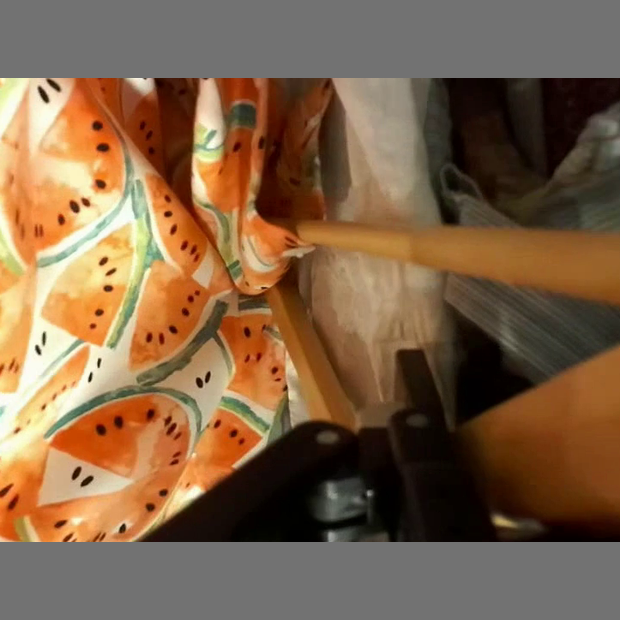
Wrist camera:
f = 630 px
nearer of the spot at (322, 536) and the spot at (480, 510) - the spot at (480, 510)
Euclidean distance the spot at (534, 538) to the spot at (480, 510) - 1.1 centimeters
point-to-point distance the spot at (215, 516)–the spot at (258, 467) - 1.4 centimeters
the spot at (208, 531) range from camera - 9.4 centimeters
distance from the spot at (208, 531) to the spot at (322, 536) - 3.5 centimeters
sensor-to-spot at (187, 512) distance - 9.8 centimeters
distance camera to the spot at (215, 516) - 9.7 centimeters
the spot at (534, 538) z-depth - 9.3 centimeters
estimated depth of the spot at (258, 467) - 10.9 centimeters
